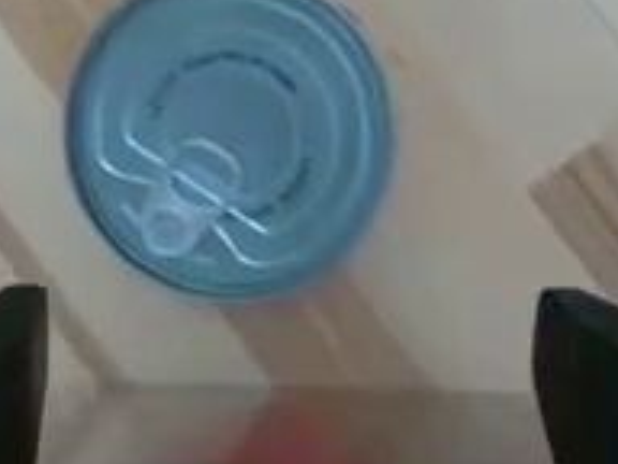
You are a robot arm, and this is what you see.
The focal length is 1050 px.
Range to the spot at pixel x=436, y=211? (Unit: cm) around 29.5 cm
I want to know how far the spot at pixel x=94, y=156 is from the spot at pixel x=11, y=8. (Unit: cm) around 6.3 cm
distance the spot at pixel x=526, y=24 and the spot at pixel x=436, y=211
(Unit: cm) around 5.6 cm
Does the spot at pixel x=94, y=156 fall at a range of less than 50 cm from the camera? yes
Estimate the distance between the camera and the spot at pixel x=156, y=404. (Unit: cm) around 31.3 cm
